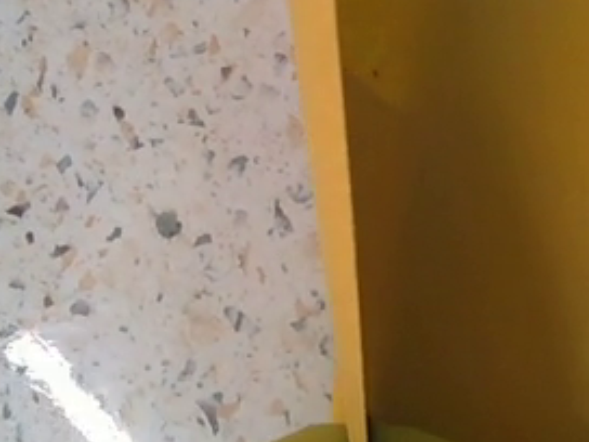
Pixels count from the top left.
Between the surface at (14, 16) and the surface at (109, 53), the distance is 0.7 in.
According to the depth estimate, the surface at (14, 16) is 4.8 in from the camera.
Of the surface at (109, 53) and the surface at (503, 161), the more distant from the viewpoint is the surface at (109, 53).
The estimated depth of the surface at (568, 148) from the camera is 3.7 in.
